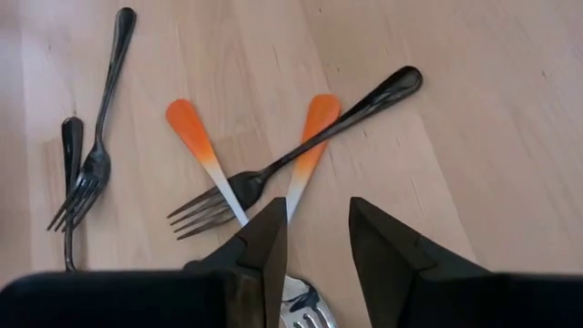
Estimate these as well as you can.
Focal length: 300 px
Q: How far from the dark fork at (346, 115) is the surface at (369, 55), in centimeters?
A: 4.3 centimeters
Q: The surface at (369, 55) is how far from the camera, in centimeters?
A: 18.8 centimeters
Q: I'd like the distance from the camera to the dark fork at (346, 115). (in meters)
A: 0.181 meters
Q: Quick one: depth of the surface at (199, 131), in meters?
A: 0.200 meters
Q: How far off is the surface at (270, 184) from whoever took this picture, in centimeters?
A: 18.5 centimeters
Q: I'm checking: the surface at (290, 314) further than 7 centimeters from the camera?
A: yes
